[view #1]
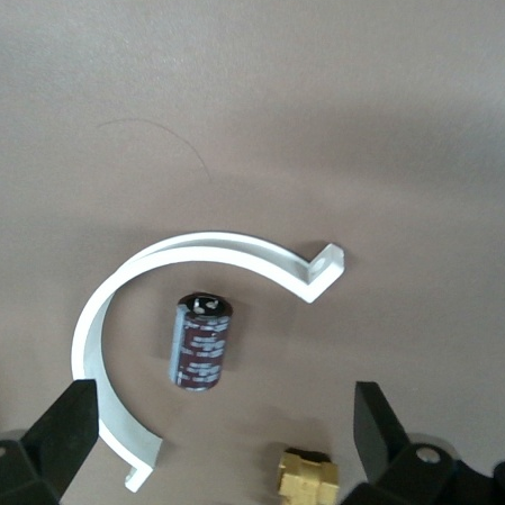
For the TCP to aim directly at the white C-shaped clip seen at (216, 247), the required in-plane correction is 8 mm left and 54 mm up.
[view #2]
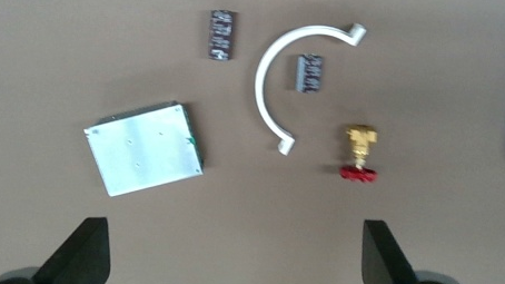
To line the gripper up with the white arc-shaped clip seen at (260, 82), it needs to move 7 mm right.
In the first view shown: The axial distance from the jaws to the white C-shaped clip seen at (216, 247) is 56 mm.
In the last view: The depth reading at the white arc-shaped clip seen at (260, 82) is 567 mm.
